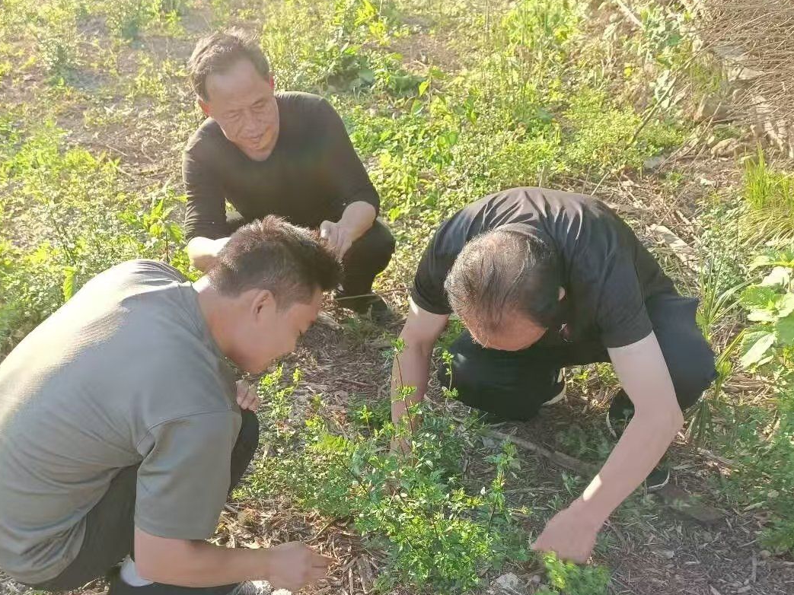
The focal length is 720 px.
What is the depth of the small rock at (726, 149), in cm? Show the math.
Edges: (711, 153), (746, 142)
Physical size ≈ 23.0 cm
Size in pixels = √((746 - 711)² + (153 - 142)²) = 37 px
Distance = focal length × physical size / size in pixels = 720 × 23.0 / 37 = 447.6 cm
